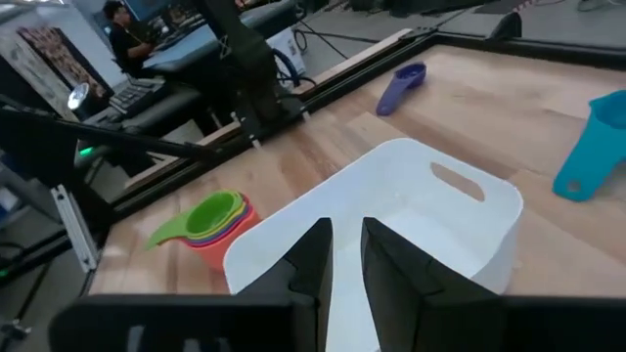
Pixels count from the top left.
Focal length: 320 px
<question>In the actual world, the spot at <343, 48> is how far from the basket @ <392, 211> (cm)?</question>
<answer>359.6 cm</answer>
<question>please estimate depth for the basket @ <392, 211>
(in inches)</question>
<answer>13.0 in</answer>
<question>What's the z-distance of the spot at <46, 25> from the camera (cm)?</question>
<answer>378.9 cm</answer>
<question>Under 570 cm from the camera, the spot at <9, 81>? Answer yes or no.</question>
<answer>Yes</answer>
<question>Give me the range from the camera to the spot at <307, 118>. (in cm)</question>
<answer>59.9 cm</answer>
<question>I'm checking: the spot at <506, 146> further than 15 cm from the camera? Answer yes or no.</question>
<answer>Yes</answer>
